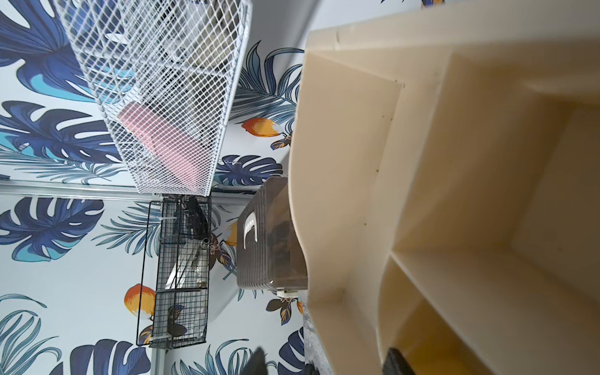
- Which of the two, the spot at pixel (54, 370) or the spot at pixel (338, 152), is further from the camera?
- the spot at pixel (54, 370)
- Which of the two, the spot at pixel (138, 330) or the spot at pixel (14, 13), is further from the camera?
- the spot at pixel (138, 330)
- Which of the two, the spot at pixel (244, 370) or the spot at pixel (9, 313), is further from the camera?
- the spot at pixel (9, 313)
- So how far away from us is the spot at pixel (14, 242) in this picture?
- 0.745 m
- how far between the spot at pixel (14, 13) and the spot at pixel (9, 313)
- 0.657 m
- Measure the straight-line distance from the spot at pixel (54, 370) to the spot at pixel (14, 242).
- 0.299 m
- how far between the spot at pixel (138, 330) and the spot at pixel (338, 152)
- 0.809 m
